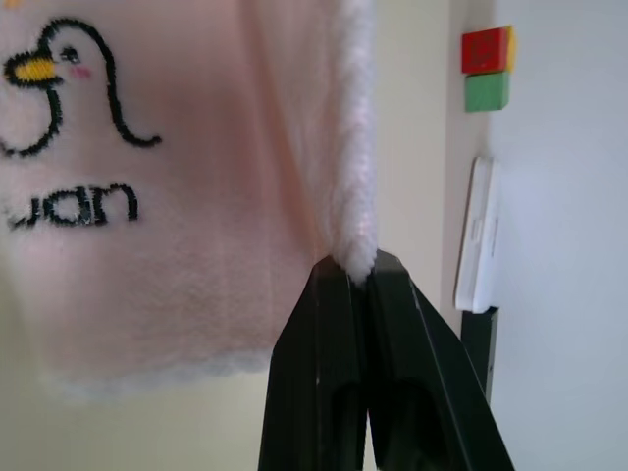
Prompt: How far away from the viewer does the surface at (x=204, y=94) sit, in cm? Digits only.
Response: 12.9

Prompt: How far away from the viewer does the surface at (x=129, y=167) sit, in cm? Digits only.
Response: 11.8

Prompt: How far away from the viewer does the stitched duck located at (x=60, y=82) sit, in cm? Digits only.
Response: 10.8

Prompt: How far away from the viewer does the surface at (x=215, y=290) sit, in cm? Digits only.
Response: 12.3

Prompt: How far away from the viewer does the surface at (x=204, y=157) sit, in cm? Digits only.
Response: 12.8

